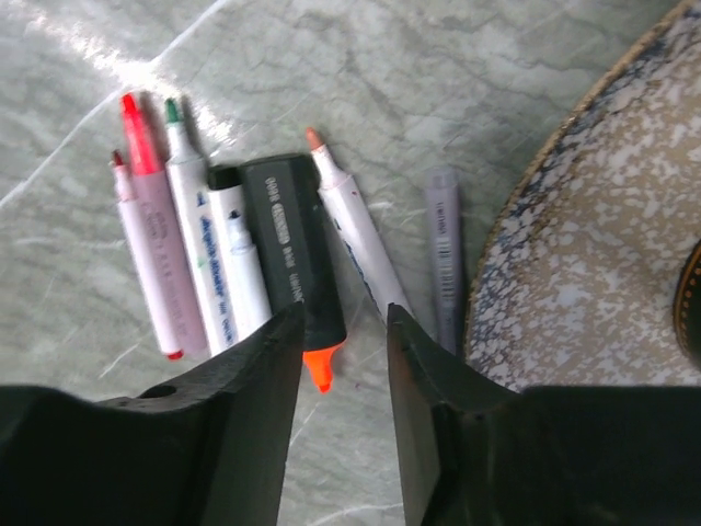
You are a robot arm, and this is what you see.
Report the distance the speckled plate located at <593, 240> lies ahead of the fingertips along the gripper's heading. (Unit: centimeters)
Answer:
About 2.0 cm, forward only.
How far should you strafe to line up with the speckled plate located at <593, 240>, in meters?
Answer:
My estimate is 0.087 m right.
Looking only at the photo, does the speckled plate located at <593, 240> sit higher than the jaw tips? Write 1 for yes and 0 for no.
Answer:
1.
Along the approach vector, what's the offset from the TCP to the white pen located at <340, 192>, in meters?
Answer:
I'd say 0.030 m.
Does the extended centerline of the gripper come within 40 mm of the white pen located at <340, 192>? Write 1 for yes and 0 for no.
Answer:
1
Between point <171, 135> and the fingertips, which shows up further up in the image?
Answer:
In the image, point <171, 135> appears further up.
